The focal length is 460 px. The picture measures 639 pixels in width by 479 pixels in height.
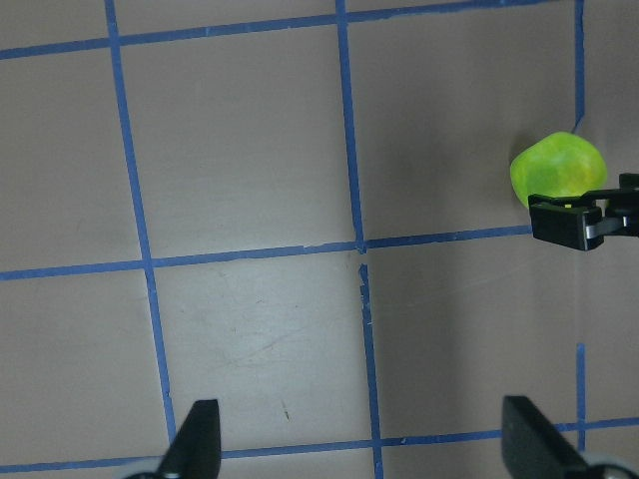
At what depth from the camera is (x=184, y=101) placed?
49.1 centimetres

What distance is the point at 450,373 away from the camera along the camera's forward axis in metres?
0.53

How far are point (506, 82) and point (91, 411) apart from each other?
0.60 meters

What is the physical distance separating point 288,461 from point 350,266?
248mm

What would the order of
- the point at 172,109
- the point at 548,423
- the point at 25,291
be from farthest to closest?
1. the point at 25,291
2. the point at 172,109
3. the point at 548,423

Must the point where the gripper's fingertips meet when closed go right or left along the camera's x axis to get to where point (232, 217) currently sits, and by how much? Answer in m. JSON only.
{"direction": "left", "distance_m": 0.111}

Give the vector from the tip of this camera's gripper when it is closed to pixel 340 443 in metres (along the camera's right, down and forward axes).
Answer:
(0.010, 0.182, 0.387)

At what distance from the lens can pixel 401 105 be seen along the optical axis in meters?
0.49

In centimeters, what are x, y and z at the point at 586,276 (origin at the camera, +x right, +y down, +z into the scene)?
(29.3, 3.9, 51.2)

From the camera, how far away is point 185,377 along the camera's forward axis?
538 millimetres

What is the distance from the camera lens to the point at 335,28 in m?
0.48

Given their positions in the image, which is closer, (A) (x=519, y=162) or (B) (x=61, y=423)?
(A) (x=519, y=162)

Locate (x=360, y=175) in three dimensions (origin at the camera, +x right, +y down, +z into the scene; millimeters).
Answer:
(42, -72, 500)

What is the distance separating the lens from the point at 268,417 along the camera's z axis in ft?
1.78

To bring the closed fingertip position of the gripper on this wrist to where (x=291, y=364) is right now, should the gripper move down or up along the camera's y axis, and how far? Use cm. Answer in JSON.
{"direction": "down", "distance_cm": 8.5}

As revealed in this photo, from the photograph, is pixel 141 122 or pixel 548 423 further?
pixel 141 122

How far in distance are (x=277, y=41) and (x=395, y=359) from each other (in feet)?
1.22

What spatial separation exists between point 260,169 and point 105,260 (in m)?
0.20

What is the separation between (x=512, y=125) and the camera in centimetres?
48.9

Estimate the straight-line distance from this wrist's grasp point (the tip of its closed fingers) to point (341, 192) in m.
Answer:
0.36

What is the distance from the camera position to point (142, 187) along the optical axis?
50.6cm

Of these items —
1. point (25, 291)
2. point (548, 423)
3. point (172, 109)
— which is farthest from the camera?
point (25, 291)

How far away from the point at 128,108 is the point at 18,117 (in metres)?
0.12

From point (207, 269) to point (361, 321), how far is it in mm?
184

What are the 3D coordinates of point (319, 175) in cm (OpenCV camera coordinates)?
(-0.3, -7.2, 50.1)

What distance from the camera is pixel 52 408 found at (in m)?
0.55

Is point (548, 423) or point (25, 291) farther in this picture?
point (25, 291)
